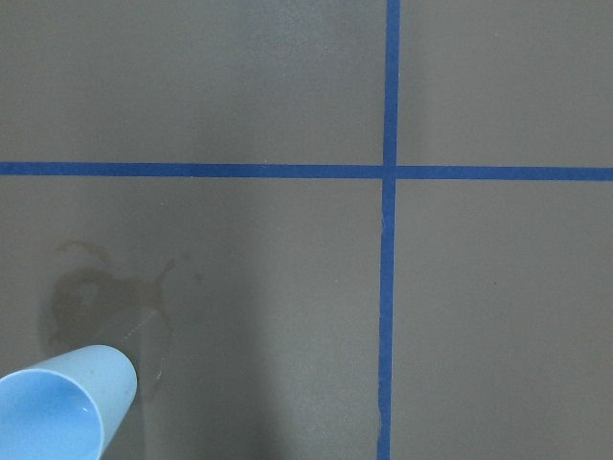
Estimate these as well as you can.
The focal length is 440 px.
[INFO] sensor-to-spot at (170, 27) distance: 32.2 centimeters
[INFO] true distance the spot at (189, 309) to the spot at (258, 225): 8.2 centimeters
[INFO] estimated depth of the spot at (565, 40): 32.7 centimeters
[INFO] the spot at (381, 411) distance from viewpoint: 34.0 centimeters
